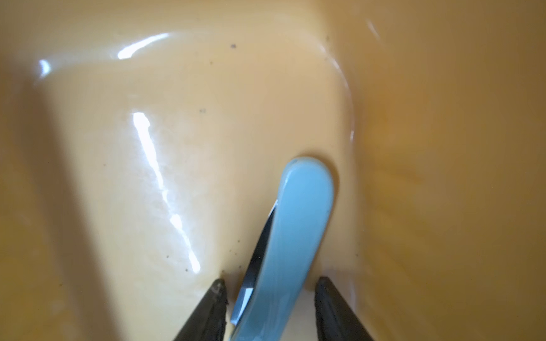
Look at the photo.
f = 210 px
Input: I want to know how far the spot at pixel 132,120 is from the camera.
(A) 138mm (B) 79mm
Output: B
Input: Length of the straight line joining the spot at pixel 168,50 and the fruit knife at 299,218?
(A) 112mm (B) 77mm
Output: B
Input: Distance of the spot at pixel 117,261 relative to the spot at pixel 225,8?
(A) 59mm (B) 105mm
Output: B
